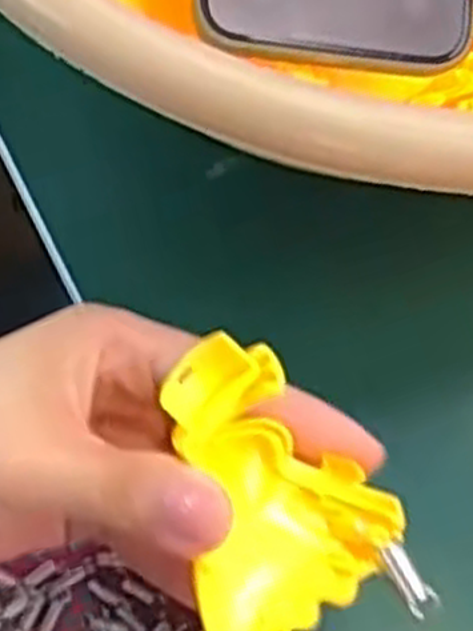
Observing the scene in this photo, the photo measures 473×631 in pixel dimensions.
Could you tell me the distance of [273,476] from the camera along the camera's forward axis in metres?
0.26

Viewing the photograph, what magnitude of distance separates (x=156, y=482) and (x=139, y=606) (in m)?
0.24

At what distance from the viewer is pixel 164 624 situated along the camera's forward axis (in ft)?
1.44

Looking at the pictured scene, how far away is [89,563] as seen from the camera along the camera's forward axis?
1.454ft

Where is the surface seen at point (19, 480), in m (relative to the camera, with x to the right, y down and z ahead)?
(-0.052, 0.039, 0.233)

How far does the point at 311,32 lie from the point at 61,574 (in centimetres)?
27.8

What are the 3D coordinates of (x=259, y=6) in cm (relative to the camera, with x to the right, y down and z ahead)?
(0.6, -8.3, 25.9)

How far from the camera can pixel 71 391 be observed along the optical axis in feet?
0.83

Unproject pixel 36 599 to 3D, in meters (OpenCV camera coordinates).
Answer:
(-0.088, 0.123, 0.436)

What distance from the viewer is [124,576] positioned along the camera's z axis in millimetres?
443

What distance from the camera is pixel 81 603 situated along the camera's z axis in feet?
1.44

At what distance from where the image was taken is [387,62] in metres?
0.27

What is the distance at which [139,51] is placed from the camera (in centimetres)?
22.1

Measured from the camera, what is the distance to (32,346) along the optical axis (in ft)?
0.85
